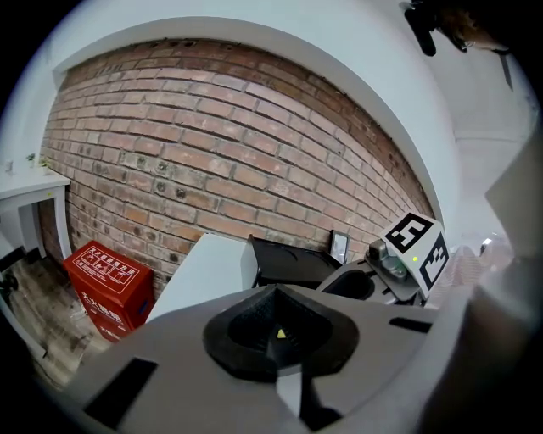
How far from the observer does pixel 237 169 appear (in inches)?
14.72

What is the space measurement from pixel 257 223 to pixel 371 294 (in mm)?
362

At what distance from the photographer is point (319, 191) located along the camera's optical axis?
45.4 cm

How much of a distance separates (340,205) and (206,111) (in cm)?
59.4

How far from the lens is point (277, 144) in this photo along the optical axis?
38.1 cm

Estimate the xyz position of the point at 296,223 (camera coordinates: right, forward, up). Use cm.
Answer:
(8.7, 46.3, -1.9)

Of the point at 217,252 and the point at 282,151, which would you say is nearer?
the point at 217,252

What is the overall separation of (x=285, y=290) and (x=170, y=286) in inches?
7.82

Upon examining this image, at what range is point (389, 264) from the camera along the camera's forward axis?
0.125 meters

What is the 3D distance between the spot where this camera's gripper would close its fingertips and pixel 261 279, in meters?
0.081

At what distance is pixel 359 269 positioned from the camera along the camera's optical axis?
0.530 feet

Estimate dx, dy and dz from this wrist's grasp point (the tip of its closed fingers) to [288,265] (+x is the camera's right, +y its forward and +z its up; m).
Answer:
(0.022, 0.129, -0.039)

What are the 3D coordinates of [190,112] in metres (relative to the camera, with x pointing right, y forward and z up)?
(-0.260, 0.292, 0.336)

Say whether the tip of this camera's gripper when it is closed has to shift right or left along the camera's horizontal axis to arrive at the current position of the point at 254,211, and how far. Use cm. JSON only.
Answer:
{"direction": "left", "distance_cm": 6.7}

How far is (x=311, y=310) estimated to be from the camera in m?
0.065

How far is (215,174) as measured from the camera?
0.362 metres

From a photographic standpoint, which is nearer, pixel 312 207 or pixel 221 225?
pixel 221 225

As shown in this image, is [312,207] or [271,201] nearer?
[271,201]

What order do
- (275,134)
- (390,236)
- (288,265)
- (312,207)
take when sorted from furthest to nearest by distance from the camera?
1. (312,207)
2. (275,134)
3. (288,265)
4. (390,236)

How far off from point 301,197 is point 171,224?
17.97 inches

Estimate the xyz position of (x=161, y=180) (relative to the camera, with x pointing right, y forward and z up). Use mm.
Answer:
(-353, 323, 122)

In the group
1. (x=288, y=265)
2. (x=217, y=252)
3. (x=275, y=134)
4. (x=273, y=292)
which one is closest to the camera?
(x=273, y=292)

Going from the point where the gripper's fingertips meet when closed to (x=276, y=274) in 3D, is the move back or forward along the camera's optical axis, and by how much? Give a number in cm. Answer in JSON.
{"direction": "forward", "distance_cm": 8.8}

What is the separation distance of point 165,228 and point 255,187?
341 millimetres

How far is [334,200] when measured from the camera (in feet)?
1.572

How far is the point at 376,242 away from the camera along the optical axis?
151mm

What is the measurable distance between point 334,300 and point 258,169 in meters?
0.391
